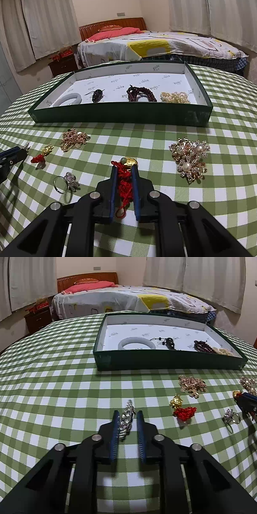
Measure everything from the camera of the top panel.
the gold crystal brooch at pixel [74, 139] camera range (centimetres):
17.0
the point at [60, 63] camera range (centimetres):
170.3
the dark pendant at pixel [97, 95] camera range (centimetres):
24.0
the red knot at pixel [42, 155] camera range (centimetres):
15.7
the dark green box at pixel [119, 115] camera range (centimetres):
17.5
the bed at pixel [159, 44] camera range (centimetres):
50.5
